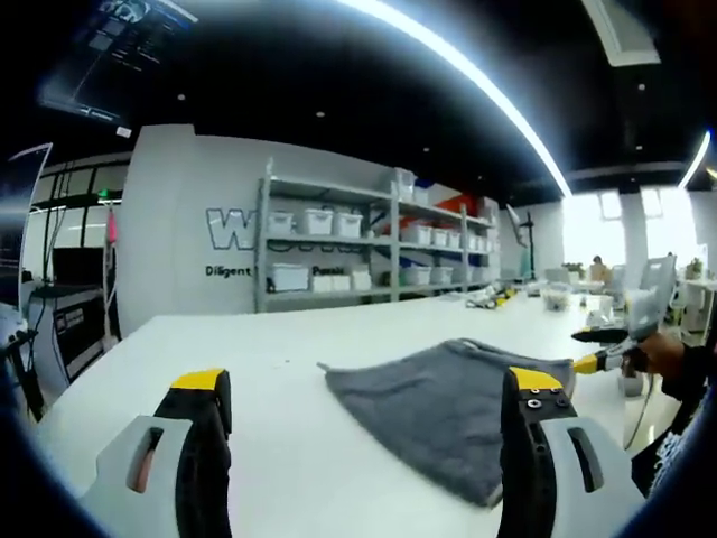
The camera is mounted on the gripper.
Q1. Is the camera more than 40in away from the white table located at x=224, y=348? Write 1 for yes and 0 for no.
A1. 0

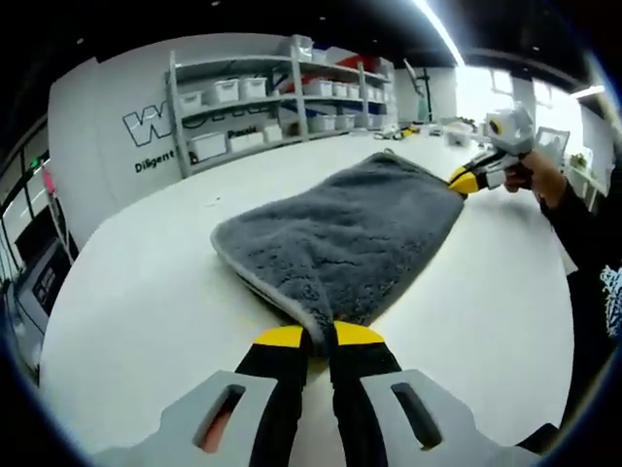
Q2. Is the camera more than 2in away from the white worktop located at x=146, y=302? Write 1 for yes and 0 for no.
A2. 1

